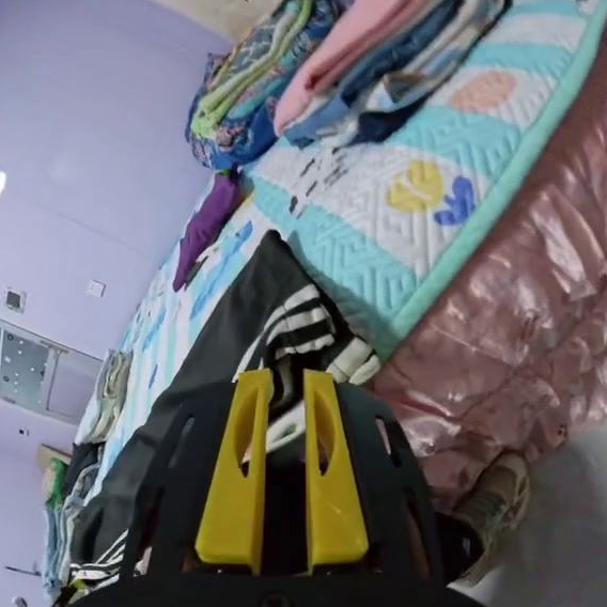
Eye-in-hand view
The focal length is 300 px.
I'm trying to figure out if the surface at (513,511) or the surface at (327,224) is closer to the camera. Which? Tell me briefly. the surface at (327,224)
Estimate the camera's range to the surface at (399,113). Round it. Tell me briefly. About 32 cm from the camera.
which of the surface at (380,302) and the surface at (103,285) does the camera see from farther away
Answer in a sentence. My answer is the surface at (103,285).
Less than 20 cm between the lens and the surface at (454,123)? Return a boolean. false
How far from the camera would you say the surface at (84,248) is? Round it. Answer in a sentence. I'd say 154 cm.
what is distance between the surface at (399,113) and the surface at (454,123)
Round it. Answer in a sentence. I get 8 cm.
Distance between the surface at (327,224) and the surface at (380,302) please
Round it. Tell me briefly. Around 12 cm.
